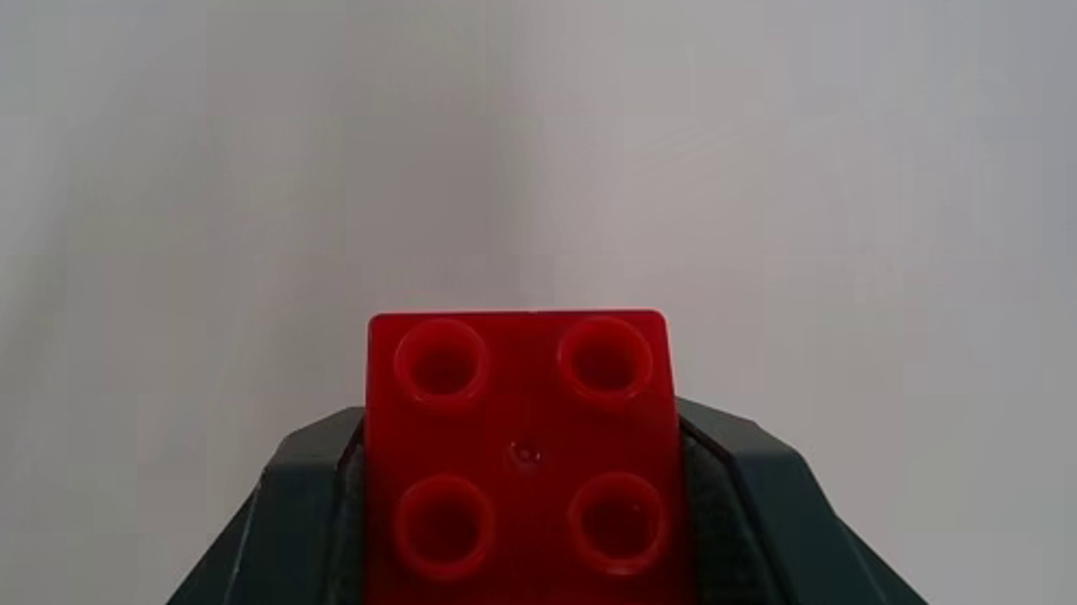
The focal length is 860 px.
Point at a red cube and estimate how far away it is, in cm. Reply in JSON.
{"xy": [525, 484], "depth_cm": 8.2}
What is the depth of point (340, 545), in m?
0.07
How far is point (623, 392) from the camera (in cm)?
8.4
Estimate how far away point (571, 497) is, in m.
0.08
